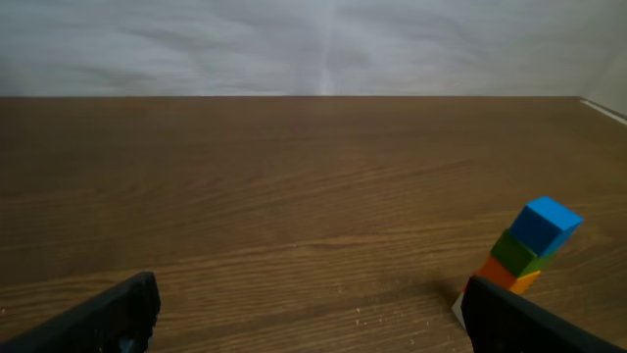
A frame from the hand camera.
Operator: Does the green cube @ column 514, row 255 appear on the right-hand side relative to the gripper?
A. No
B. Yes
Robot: B
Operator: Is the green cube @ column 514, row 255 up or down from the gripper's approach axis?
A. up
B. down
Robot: B
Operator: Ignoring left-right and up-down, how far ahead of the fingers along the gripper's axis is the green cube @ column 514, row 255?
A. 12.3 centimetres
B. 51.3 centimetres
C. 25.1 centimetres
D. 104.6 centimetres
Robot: A
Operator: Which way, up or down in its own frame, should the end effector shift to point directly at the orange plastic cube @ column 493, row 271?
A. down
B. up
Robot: A
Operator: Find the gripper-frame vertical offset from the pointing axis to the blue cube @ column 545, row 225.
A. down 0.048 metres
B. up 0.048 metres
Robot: A
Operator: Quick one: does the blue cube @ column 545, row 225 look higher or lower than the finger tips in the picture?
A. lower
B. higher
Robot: B
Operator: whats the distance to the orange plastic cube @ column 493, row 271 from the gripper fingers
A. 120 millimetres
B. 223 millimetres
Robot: B
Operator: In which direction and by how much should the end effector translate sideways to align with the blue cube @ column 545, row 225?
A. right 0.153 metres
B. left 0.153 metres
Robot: A
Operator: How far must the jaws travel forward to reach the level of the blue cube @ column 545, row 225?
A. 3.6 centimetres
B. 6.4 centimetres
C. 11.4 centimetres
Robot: C
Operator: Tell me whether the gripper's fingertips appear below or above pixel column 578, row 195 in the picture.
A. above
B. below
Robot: B
